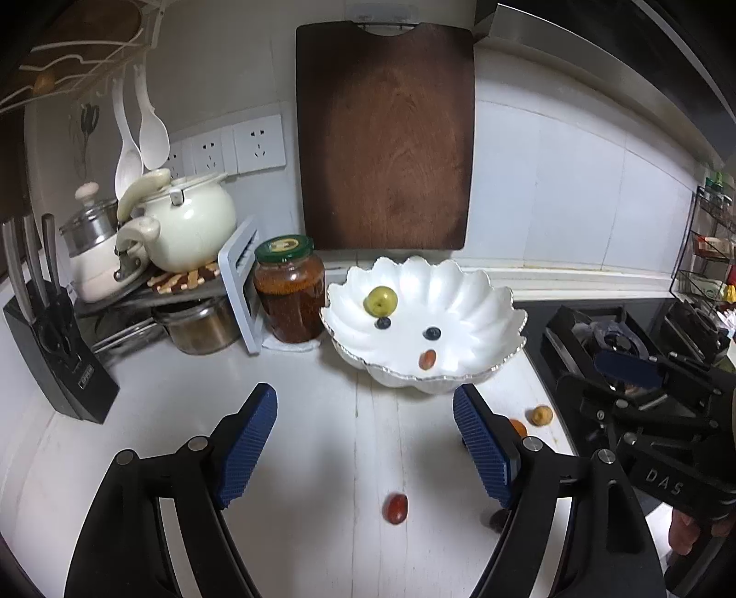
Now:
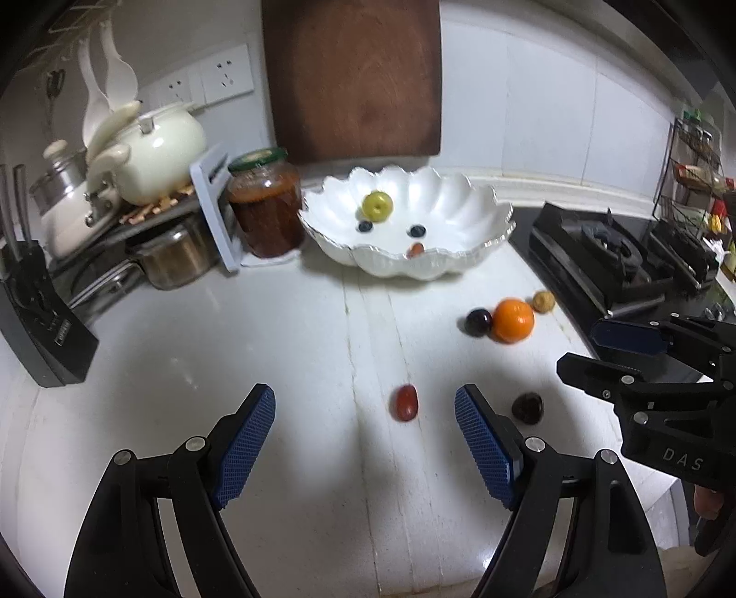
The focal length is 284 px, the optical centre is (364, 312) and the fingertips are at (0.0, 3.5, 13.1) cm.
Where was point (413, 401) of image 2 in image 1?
[404, 508]
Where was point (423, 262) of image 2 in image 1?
[430, 383]
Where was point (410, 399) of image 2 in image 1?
[400, 507]
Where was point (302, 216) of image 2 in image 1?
[323, 315]
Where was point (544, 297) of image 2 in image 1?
[542, 412]
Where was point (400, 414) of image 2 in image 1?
[391, 518]
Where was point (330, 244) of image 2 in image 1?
[347, 355]
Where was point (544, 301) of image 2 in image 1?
[542, 417]
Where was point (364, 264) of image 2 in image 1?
[375, 375]
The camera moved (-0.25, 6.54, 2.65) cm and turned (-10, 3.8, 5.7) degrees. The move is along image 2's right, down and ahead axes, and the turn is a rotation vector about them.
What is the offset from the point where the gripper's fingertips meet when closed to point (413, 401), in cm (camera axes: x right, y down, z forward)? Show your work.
Same point in image 1: (404, 508)
Lens distortion: too large to triangulate
Depth by eye ≈ 21.3 cm
Right of the camera ≈ 3.9 cm
Down from the camera ≈ 7.0 cm
From the fingertips = (right, down, depth) − fingertips = (3.9, 7.0, 21.3) − (0.0, 3.5, 13.1) = (3.9, 3.5, 8.2) cm
Between the fingers? no
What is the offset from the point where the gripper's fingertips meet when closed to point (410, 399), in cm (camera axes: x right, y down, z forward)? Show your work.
Same point in image 1: (400, 507)
Lens distortion: too large to triangulate
Depth by eye ≈ 21.2 cm
Right of the camera ≈ 3.6 cm
Down from the camera ≈ 6.8 cm
From the fingertips = (right, down, depth) − fingertips = (3.6, 6.8, 21.2) − (0.0, 3.5, 13.1) = (3.6, 3.3, 8.1) cm
Between the fingers? no
